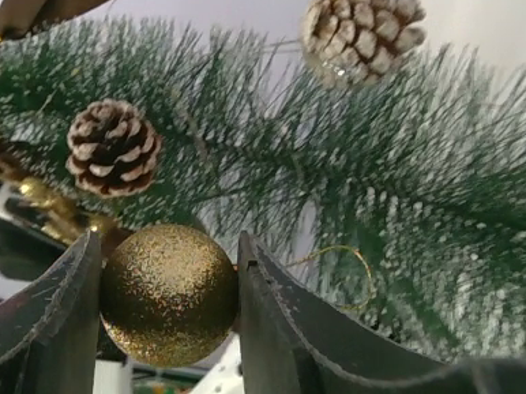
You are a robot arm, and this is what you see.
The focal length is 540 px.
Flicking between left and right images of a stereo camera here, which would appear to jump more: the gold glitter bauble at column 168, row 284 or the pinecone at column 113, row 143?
The gold glitter bauble
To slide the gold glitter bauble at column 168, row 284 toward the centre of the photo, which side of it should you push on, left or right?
Left
